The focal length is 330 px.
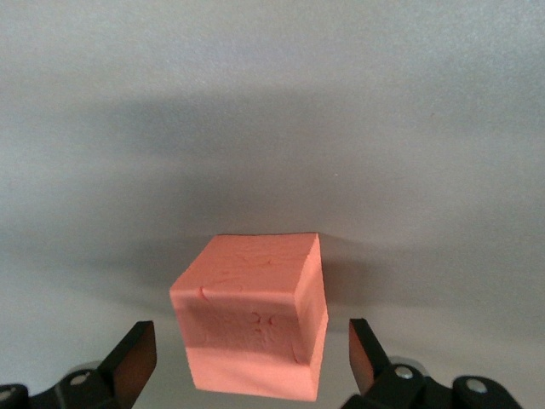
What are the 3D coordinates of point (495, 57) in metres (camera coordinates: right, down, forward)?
(0.096, -0.065, 0.142)

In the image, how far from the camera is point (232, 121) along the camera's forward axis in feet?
0.603

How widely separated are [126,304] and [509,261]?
0.252 metres

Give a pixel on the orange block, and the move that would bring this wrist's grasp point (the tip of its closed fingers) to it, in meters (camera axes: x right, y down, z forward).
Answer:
(255, 311), offset (0.003, -0.017, -0.030)

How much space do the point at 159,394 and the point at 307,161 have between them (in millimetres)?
230

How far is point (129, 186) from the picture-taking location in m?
0.212

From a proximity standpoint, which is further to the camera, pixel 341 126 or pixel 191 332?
pixel 341 126

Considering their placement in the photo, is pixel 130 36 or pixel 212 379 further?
pixel 130 36

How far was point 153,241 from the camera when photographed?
0.730 ft

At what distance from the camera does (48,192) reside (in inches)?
8.94

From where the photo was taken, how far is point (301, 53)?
16.4 centimetres

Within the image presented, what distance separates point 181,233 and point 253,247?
6.3cm

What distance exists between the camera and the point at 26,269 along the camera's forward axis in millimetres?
250

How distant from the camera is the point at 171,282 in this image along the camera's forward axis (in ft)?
0.746

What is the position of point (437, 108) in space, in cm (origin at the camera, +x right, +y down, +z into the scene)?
(7.9, -4.7, 15.8)

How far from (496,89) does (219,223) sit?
0.528ft

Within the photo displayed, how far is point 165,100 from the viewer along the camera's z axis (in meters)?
0.188

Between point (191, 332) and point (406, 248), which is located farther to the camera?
point (406, 248)
